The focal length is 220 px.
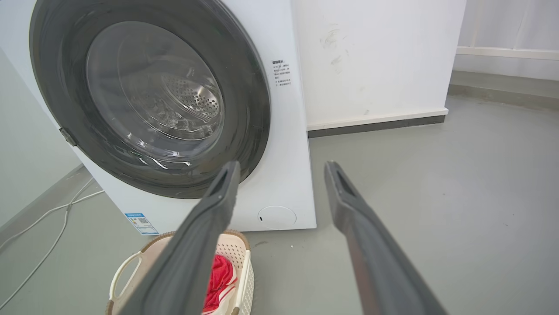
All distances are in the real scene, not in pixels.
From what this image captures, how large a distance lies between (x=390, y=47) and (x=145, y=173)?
39.81 inches

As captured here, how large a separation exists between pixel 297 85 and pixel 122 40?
1.158 ft

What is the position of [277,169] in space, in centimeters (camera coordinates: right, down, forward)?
(0.1, 3.3, 53.4)

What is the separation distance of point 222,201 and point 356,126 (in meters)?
1.107

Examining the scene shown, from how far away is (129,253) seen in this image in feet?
2.424

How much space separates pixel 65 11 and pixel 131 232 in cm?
74.7

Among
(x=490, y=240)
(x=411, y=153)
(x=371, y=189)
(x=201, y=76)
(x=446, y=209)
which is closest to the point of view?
(x=201, y=76)

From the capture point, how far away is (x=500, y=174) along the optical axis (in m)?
0.736

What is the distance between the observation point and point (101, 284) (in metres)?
0.659

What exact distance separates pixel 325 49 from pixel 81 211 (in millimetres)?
1338

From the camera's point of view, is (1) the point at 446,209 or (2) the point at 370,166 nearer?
(1) the point at 446,209

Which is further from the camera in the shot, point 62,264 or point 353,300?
point 62,264

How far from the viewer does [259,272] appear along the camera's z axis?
61.2 centimetres

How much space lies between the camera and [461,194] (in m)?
0.703

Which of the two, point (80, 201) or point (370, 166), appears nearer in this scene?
point (370, 166)

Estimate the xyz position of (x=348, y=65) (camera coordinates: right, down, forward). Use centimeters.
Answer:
(31.3, -39.6, 94.3)

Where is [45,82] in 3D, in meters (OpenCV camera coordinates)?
(-0.467, -0.147, 0.415)

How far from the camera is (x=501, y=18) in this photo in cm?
110.0

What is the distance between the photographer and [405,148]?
3.126 ft

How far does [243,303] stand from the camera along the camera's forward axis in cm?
43.6

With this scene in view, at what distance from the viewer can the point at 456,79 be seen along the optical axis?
1308mm

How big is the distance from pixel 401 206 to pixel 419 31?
70.5 cm

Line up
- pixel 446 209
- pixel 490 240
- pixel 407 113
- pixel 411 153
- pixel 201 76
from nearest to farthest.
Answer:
pixel 201 76
pixel 490 240
pixel 446 209
pixel 411 153
pixel 407 113
